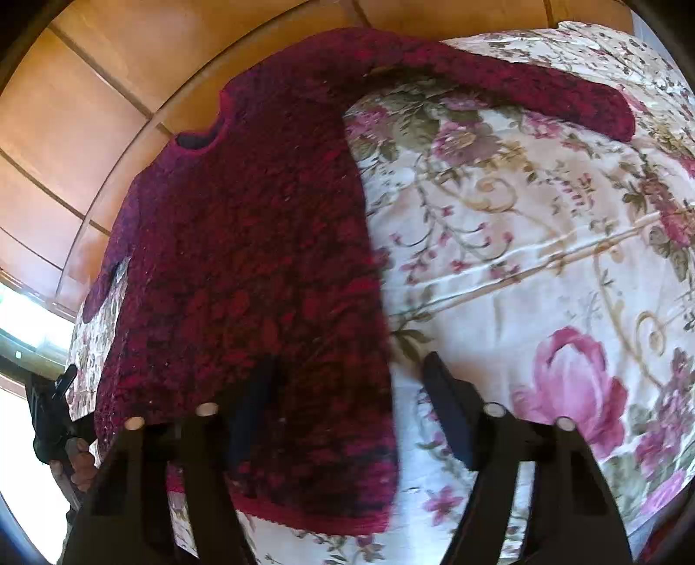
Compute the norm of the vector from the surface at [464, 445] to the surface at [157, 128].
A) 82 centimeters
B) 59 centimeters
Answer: B
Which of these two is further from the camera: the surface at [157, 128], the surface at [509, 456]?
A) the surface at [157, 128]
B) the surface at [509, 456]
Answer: A
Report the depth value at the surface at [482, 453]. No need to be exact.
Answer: 6 centimeters
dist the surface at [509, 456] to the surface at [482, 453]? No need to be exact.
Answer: 1 centimeter
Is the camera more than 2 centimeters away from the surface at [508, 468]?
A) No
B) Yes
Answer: B
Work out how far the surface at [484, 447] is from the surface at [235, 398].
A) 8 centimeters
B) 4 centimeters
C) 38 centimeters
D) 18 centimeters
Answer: A
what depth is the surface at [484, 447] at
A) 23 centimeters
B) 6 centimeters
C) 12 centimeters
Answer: B
